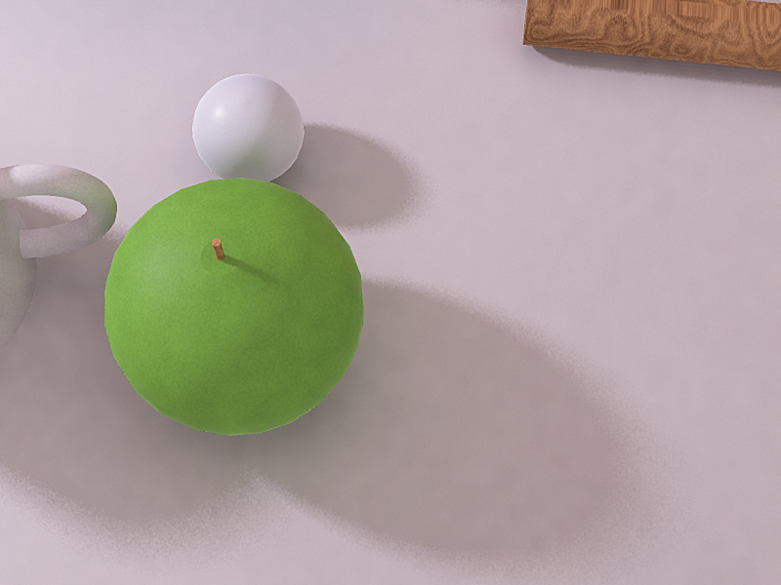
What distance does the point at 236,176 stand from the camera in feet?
1.508

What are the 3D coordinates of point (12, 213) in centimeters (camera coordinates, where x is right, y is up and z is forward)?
(-12.9, 2.7, 44.4)

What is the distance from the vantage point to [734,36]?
479mm

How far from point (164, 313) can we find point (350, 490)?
9.6 cm

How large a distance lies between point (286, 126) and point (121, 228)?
74mm

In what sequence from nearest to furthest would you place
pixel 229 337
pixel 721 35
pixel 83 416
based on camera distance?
pixel 229 337 → pixel 83 416 → pixel 721 35

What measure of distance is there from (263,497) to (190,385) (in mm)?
65

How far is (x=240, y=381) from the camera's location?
1.268ft

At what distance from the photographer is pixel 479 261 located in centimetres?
46.9

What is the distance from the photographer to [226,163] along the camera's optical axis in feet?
1.491

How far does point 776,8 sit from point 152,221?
0.806ft

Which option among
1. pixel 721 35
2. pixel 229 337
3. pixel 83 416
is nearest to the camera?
pixel 229 337

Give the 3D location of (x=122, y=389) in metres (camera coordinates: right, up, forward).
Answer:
(-0.093, -0.034, 0.451)

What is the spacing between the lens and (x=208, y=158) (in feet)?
1.503

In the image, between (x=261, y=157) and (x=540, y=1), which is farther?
(x=540, y=1)

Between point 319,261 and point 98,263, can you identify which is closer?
point 319,261

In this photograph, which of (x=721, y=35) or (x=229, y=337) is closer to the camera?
(x=229, y=337)

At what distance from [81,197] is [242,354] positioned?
0.267ft

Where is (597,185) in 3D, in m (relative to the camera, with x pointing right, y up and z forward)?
(0.077, 0.039, 0.481)

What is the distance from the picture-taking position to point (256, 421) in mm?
400

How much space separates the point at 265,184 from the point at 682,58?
0.583 ft

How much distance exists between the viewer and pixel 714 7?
0.481 metres

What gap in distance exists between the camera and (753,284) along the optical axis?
18.30 inches
